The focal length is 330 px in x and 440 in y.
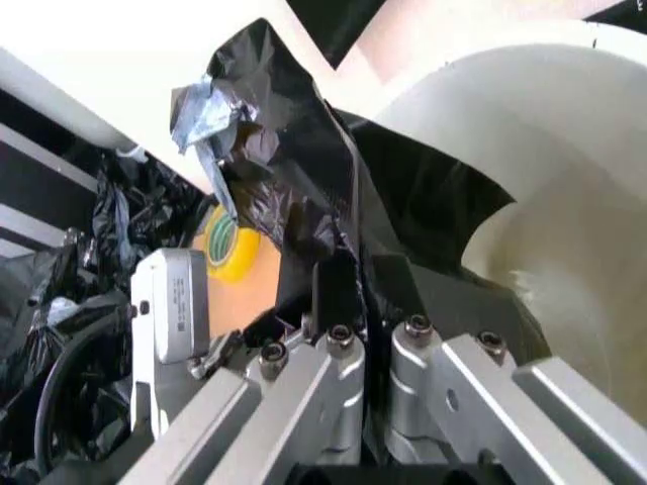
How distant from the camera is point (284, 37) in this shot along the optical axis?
17.71 inches

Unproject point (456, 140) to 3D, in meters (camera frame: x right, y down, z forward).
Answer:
(0.114, -0.064, 0.270)

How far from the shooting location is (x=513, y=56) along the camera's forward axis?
0.211 m

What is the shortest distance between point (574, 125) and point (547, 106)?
19 millimetres

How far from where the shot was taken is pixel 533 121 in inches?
9.15

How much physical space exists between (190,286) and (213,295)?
500mm

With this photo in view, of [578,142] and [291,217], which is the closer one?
[291,217]

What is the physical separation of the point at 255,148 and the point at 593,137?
0.720 ft

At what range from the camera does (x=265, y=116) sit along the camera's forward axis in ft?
0.462

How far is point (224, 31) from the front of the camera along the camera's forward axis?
0.453 metres

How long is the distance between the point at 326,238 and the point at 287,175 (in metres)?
0.026

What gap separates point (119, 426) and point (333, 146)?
2.385 ft

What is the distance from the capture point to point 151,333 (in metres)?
0.153

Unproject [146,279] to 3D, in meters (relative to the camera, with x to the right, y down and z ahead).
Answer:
(-0.085, 0.013, 0.160)

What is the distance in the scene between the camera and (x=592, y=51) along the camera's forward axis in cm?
18.2

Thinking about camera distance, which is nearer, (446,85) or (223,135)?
(223,135)

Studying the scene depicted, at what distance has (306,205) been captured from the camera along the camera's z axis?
134mm

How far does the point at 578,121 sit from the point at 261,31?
0.207 m

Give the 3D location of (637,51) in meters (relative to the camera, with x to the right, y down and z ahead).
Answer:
(0.167, -0.076, 0.170)

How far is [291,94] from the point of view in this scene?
0.141 meters

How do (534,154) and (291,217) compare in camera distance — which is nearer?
(291,217)
